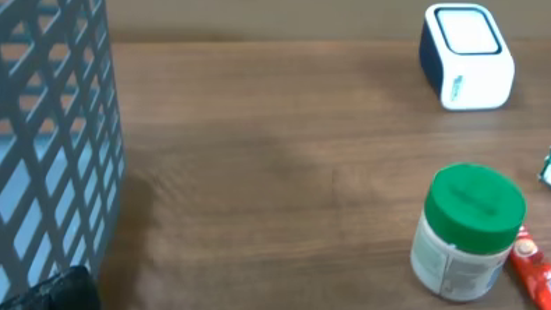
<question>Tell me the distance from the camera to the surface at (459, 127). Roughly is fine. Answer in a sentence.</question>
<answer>Measured from the camera, the surface at (459, 127) is 49 cm away.</answer>
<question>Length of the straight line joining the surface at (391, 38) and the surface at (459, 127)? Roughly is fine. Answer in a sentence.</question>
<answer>In the real scene, the surface at (391, 38) and the surface at (459, 127) are separated by 22 cm, point to point.</answer>
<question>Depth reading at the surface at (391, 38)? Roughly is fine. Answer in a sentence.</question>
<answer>From the lens, the surface at (391, 38) is about 66 cm away.</answer>
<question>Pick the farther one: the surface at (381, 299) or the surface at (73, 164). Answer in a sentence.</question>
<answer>Looking at the surface at (381, 299) and the surface at (73, 164), the one further back is the surface at (381, 299).</answer>
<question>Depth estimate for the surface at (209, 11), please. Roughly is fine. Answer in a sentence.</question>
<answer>From the viewpoint of this photo, the surface at (209, 11) is 64 cm away.</answer>
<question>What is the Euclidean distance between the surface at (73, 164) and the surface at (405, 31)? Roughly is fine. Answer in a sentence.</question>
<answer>The surface at (405, 31) lies at a distance from the surface at (73, 164) of about 53 cm.</answer>
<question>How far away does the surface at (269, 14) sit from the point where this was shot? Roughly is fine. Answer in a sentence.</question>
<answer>The range from the camera to the surface at (269, 14) is 64 cm.</answer>
